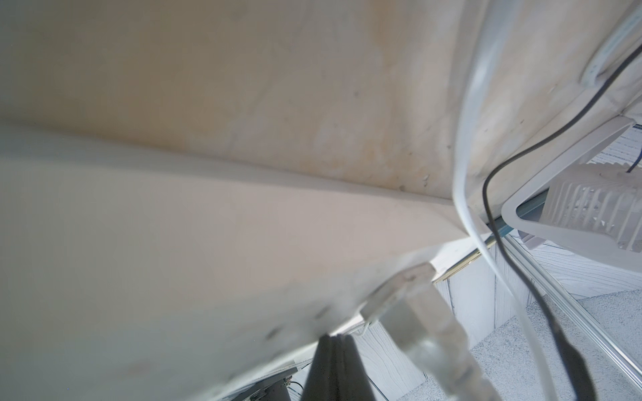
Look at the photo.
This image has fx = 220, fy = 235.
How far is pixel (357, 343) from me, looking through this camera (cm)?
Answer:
approx. 62.6 centimeters
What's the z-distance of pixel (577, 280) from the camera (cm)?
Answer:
approx. 61.7 centimeters
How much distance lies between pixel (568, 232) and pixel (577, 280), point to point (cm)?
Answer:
approx. 61.4 centimeters
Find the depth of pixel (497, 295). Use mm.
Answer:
approx. 678 millimeters
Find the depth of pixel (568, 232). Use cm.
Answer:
approx. 23.1 centimeters
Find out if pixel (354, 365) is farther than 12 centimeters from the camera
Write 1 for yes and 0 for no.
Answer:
0
